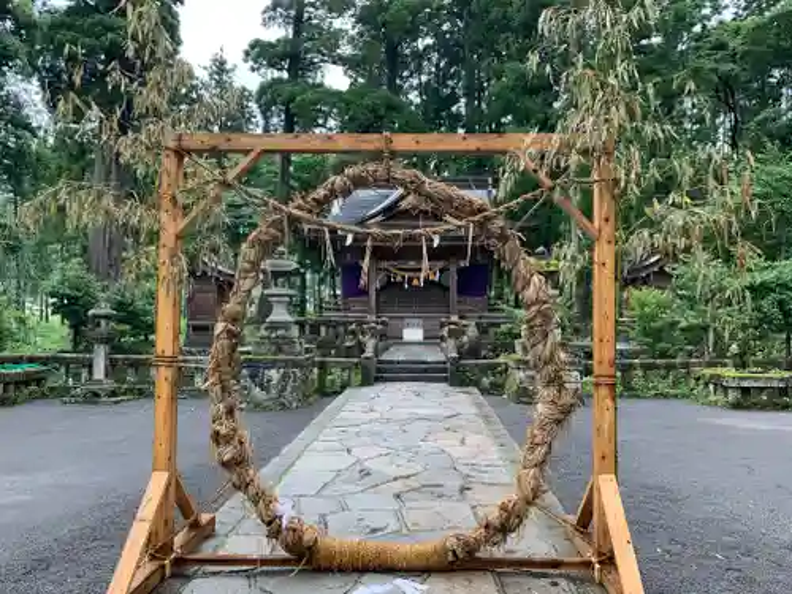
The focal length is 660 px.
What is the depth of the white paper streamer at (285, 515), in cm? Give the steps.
Edges: (279, 498), (287, 526)
Actual size: about 17.0 cm
Size in pixels = sqrt((287 - 279)^2 + (526 - 498)^2) = 29 px
Distance = focal length * actual size / size in pixels = 660 * 17.0 / 29 = 386.9 cm
